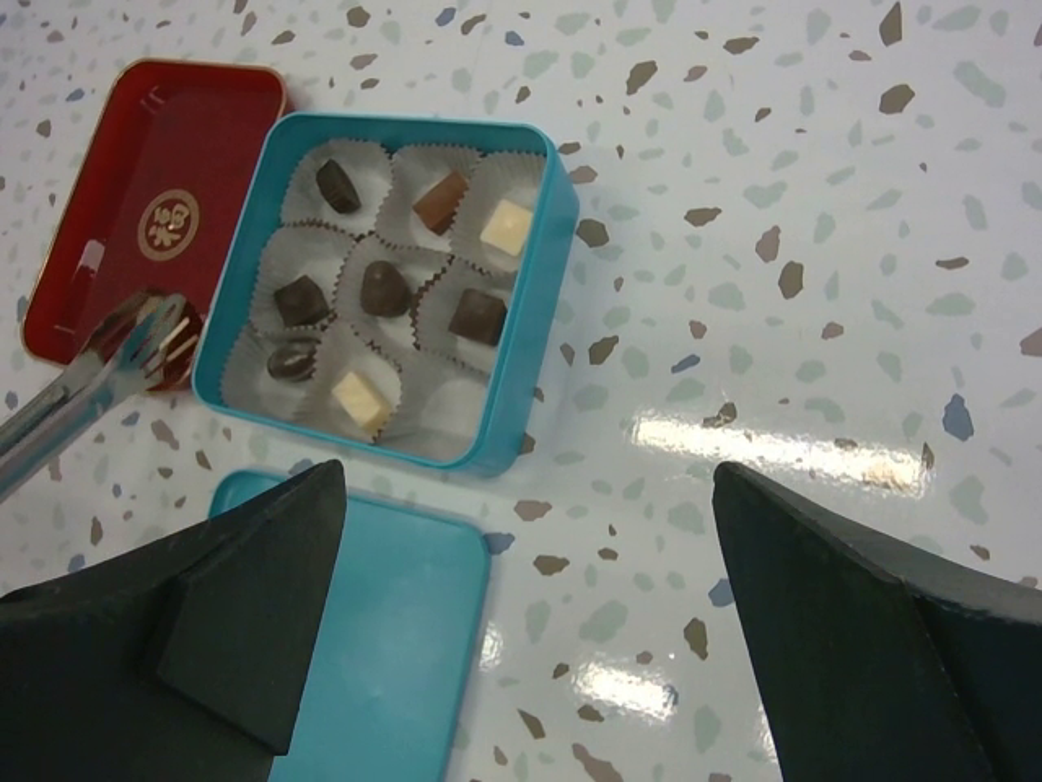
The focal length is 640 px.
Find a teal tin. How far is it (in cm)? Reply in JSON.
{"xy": [494, 448], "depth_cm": 32.4}
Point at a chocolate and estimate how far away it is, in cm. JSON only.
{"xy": [479, 316], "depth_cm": 36.2}
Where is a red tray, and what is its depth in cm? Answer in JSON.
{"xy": [150, 219], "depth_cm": 47.0}
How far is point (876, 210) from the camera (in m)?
0.33
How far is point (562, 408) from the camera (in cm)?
35.7
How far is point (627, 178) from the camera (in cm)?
37.1
